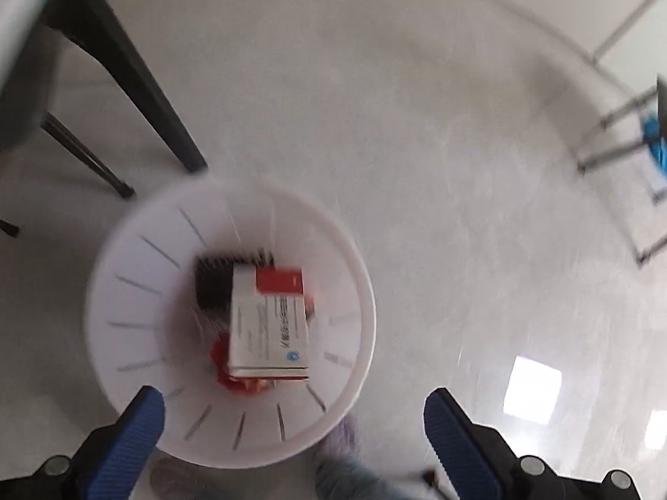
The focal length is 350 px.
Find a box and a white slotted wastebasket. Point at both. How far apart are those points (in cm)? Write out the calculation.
Box: at (269, 336), depth ≈ 40.7 cm
White slotted wastebasket: at (148, 333), depth ≈ 38.1 cm
Difference in the image plane ≈ 13.9 cm
Depth difference = 40.7 - 38.1 = 2.6 cm
Straight-line distance = sqrt(difference in the image plane^2 + depth difference^2) = sqrt(13.9^2 + 2.6^2) = 14.1 cm
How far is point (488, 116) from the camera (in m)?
0.81
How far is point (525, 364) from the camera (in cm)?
76.9
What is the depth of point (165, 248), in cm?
38.6
